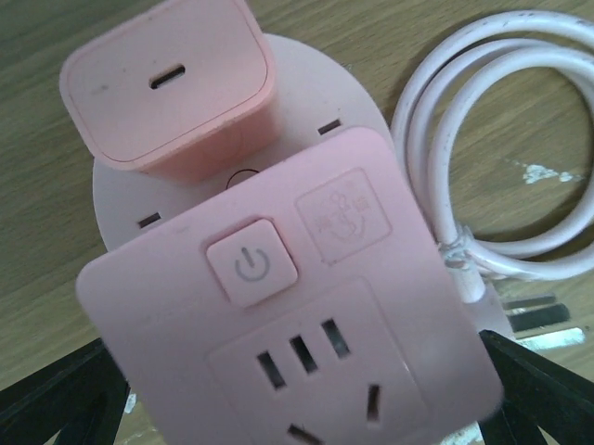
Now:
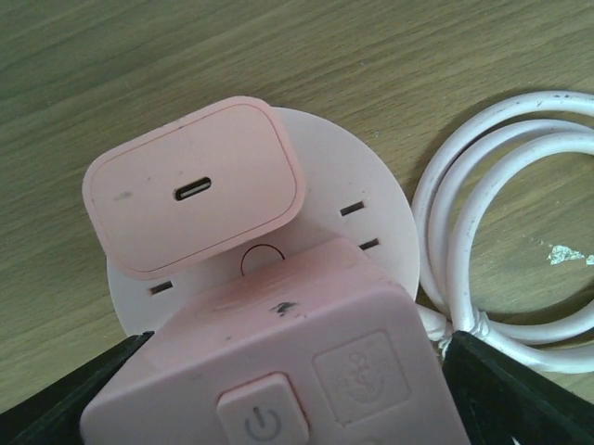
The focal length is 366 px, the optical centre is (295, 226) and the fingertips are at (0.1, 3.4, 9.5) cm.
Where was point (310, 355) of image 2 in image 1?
[293, 198]
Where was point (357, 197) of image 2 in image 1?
[334, 115]
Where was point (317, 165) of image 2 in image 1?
[293, 86]
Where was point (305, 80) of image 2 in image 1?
[276, 17]
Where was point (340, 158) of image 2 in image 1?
[314, 79]
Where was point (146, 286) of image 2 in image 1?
[134, 217]
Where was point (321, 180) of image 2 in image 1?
[298, 100]
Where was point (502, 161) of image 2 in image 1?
[474, 77]
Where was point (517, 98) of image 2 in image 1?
[484, 20]
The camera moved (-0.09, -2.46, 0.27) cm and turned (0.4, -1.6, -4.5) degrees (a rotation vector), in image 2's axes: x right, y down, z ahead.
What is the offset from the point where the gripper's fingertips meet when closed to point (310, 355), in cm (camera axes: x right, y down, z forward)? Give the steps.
In image 1: (293, 198)
Lens distortion: small
With the camera's turn undone = (293, 198) rotated by (-0.4, 1.6, 4.5) degrees = (305, 201)
Shift in y = 201 - 355 = -154 px
Pixels from centre = 201 - 226 = -25 px
Depth = (focal length * move down - pixels from centre * move ahead) / shift = (366 * (-2.46) - (-25) * 0.27) / (-154) = (-900.36 - (-6.75)) / (-154) = -893.61 / (-154) = 5.8 cm
Right of the camera = (x - centre x) * depth / focal length = (310 - 295) * 5.8 / 366 = 0.2 cm
Down from the camera = (y - centre y) * depth / focal length = (355 - 226) * 5.8 / 366 = 2.0 cm
Offset = (right, down, depth) - fingertips = (0.2, 2.0, 5.8) - (0.1, 3.4, 9.5) = (0.1, -1.4, -3.7) cm
Between the fingers? no
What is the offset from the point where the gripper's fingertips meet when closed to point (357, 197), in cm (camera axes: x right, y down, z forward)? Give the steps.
In image 1: (334, 115)
Lens distortion: small
With the camera's turn undone = (334, 115) rotated by (-0.4, 1.6, 4.5) degrees = (353, 121)
Shift in y = 121 - 197 = -76 px
Pixels from centre = 121 - 226 = -105 px
Depth = (focal length * move down - pixels from centre * move ahead) / shift = (366 * (-2.46) - (-105) * 0.27) / (-76) = (-900.36 - (-28.35)) / (-76) = -872.01 / (-76) = 11.5 cm
Right of the camera = (x - centre x) * depth / focal length = (357 - 295) * 11.5 / 366 = 1.9 cm
Down from the camera = (y - centre y) * depth / focal length = (197 - 226) * 11.5 / 366 = -0.9 cm
Offset = (right, down, depth) - fingertips = (1.9, -0.9, 11.5) - (0.1, 3.4, 9.5) = (1.8, -4.3, 2.0) cm
Between the fingers? no
